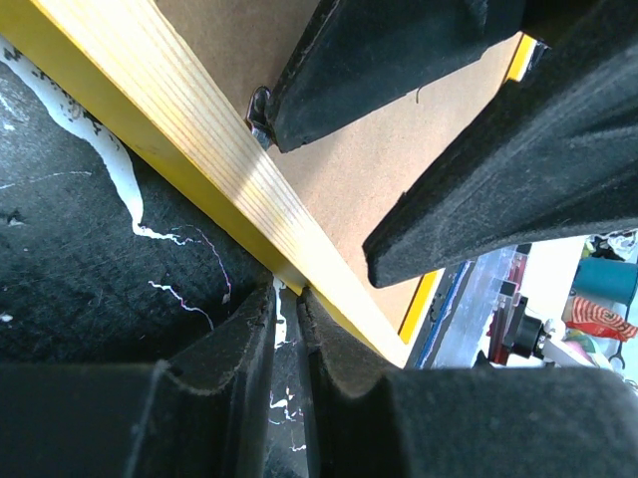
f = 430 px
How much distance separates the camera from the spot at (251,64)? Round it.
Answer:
10 cm
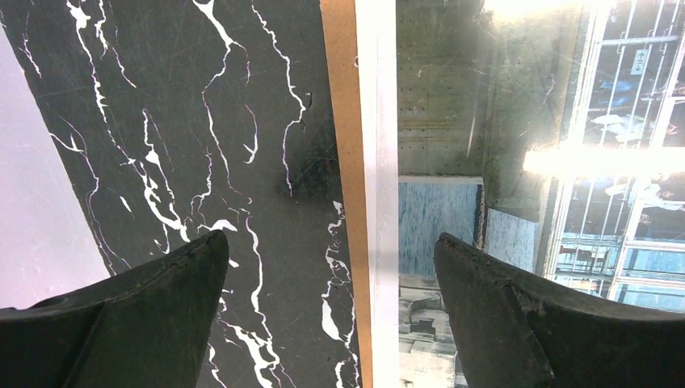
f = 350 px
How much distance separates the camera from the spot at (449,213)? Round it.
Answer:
15 cm
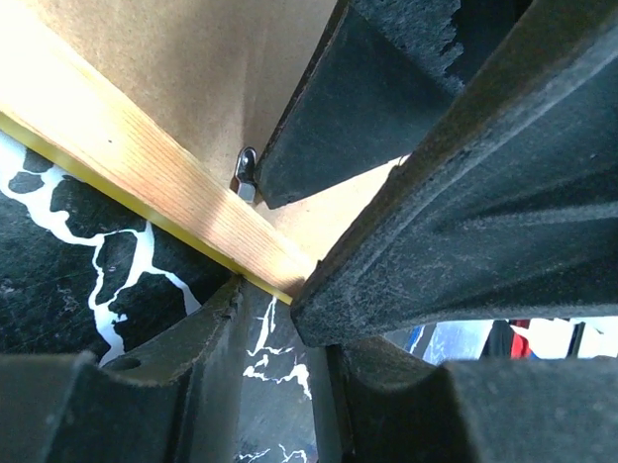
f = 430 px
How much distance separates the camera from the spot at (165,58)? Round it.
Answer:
9 cm
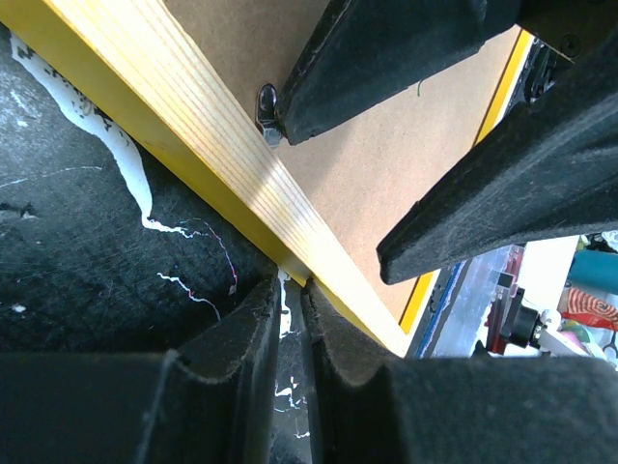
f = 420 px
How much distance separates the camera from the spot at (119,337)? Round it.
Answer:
10 cm
